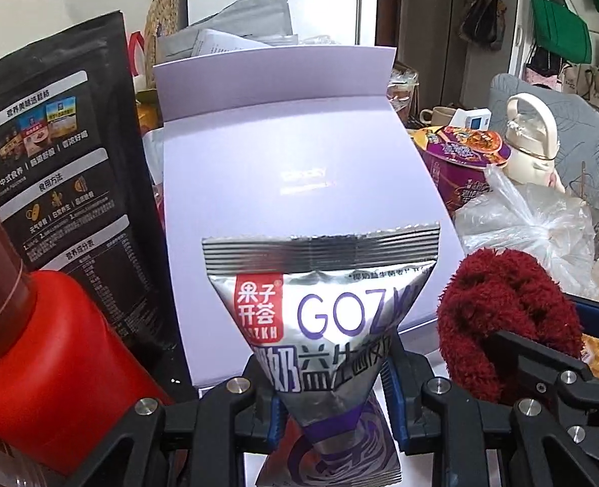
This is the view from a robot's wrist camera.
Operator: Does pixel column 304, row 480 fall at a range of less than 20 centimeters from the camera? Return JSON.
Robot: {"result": true}
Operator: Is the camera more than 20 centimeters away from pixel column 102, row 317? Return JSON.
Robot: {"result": false}
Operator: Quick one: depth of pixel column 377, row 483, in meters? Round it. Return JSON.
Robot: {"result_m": 0.09}
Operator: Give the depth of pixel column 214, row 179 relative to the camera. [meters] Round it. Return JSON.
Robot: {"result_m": 0.23}
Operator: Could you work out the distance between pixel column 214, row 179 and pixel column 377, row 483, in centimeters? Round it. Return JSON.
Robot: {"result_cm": 22}
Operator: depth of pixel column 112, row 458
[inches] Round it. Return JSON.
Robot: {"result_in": 2}
